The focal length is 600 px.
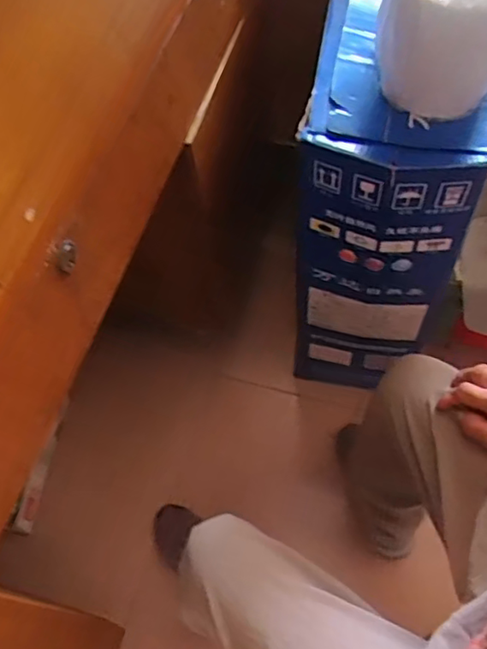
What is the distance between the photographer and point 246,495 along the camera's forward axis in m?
1.219

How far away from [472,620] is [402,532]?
1.392 ft

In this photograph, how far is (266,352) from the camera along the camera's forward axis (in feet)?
3.756

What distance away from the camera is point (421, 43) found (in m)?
0.570

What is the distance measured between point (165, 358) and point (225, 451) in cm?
23.7

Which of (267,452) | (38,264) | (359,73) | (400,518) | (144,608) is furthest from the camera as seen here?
(267,452)

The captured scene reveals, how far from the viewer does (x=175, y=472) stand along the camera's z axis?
1189mm

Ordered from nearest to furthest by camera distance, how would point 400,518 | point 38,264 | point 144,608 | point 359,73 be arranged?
point 38,264, point 359,73, point 400,518, point 144,608

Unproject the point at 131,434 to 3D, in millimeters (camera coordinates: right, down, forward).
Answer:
(-216, 212, 1160)

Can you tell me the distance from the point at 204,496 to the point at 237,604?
65.7 centimetres

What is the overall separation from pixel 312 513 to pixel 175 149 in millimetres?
845

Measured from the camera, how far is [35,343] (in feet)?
1.540

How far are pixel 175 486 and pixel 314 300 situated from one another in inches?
20.59

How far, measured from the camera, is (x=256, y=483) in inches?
47.99

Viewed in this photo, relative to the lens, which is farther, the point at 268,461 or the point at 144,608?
the point at 268,461

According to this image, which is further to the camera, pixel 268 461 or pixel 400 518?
pixel 268 461

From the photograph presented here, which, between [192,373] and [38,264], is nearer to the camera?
[38,264]

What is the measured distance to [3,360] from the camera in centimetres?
43.1

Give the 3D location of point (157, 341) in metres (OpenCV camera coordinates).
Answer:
(-0.158, 0.031, 1.099)

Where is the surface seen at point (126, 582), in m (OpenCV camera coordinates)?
(-0.215, 0.474, 1.107)

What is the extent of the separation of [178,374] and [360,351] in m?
0.353

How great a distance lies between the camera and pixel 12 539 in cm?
104.2

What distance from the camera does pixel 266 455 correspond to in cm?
121.5
